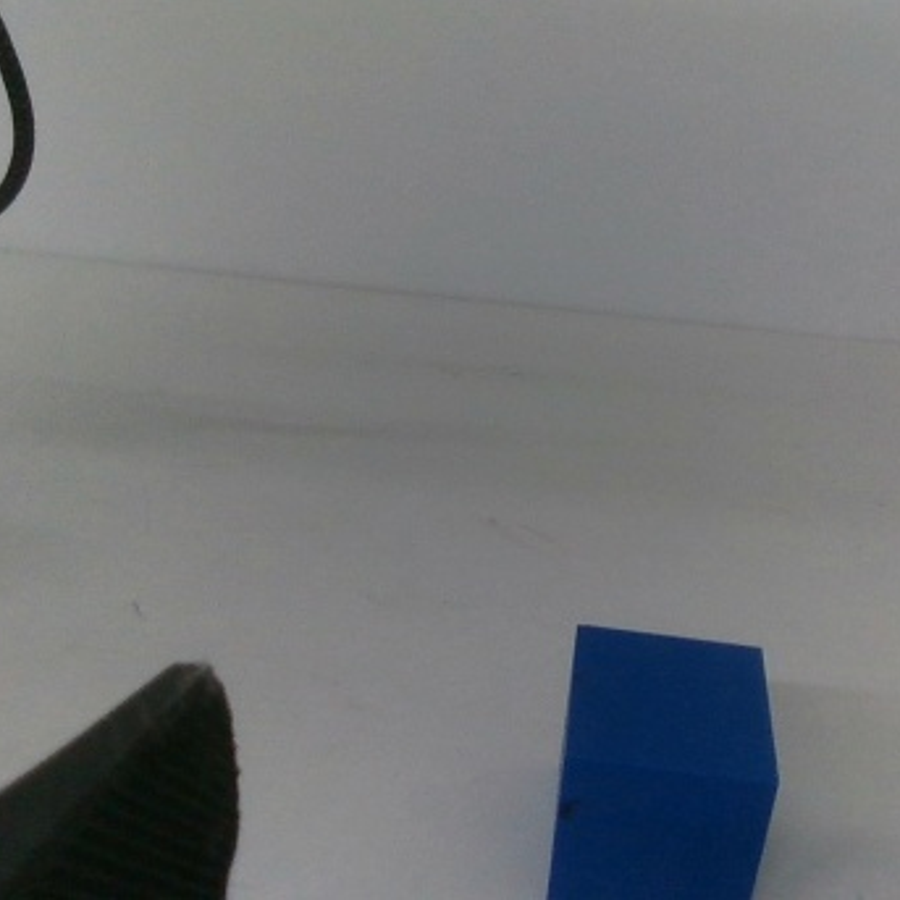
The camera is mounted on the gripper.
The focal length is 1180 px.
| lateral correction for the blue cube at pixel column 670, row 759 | Right. |
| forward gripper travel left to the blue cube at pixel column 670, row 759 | 12.4 cm. |
